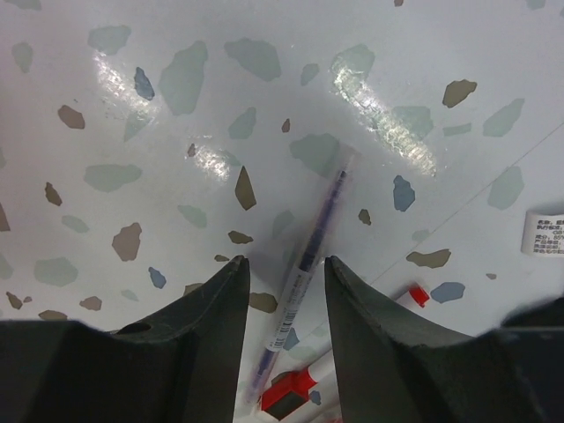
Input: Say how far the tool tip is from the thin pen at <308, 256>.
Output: About 0.012 m.
